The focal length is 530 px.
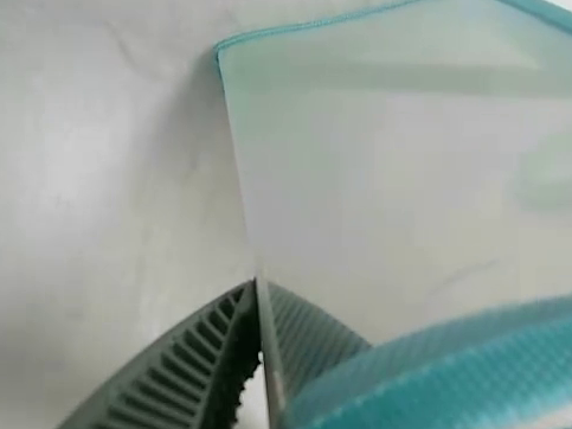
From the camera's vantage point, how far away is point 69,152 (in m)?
0.254

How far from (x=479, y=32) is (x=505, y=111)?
0.117ft

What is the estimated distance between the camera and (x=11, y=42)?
9.50 inches

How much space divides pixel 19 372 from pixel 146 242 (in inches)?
3.89

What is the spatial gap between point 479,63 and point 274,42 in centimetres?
8.8

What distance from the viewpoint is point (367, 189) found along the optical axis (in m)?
0.219

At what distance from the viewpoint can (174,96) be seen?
246 millimetres

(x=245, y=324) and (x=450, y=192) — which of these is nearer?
(x=245, y=324)

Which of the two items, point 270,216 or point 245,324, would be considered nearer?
point 245,324

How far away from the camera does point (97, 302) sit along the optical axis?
27.2 centimetres

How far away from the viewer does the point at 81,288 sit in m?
0.271

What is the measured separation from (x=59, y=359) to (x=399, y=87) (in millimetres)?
216

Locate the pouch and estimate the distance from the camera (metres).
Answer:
[422,167], 0.221 metres

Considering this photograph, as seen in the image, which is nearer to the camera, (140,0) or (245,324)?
(245,324)

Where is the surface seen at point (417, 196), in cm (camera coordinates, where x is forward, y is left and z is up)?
(21.9, -5.4, 0.8)

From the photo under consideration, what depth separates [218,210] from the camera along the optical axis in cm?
25.9

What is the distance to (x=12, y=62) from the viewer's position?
0.799 feet

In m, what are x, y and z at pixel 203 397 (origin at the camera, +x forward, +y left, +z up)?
(0.095, 0.014, -0.032)
